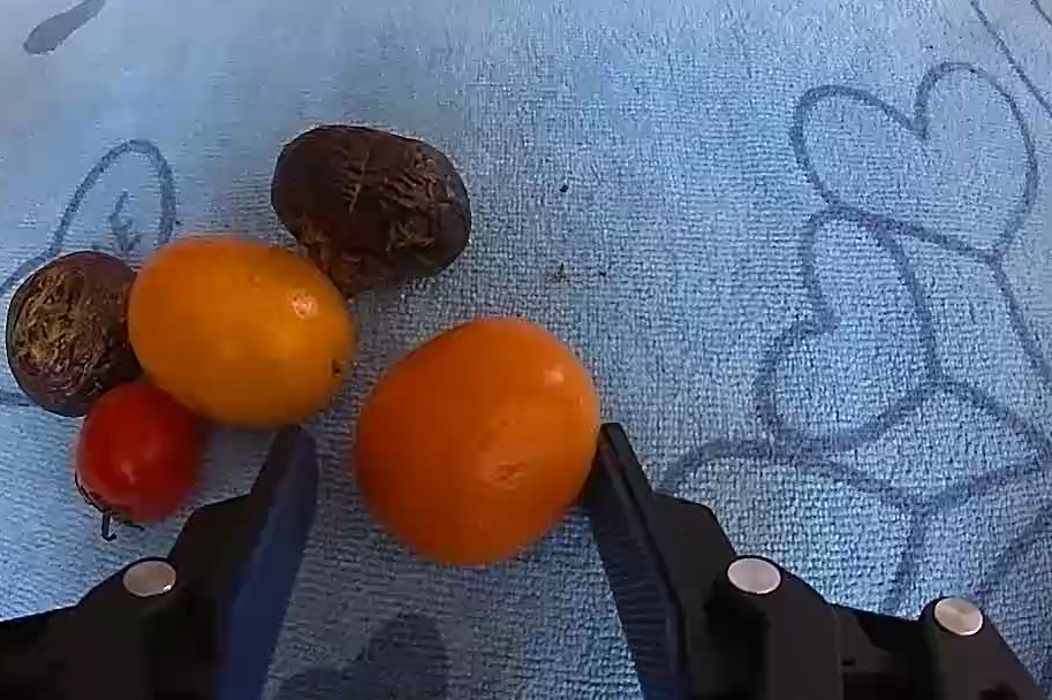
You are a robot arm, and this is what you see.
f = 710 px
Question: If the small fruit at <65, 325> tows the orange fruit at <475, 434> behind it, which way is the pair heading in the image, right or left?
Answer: left

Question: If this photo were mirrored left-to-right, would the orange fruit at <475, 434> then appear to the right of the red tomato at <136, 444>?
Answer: no

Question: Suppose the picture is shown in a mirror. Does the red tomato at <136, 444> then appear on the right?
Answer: yes

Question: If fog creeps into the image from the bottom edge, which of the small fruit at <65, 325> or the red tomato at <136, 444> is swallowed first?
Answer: the red tomato

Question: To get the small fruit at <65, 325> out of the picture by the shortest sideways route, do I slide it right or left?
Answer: left

